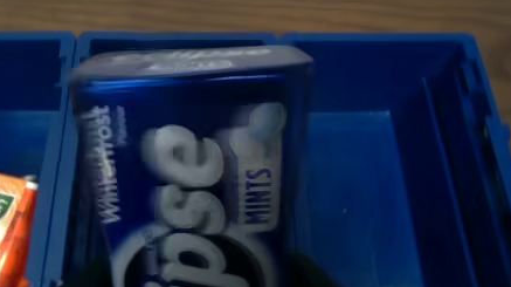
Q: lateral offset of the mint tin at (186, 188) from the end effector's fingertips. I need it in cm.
0.4 centimetres to the left
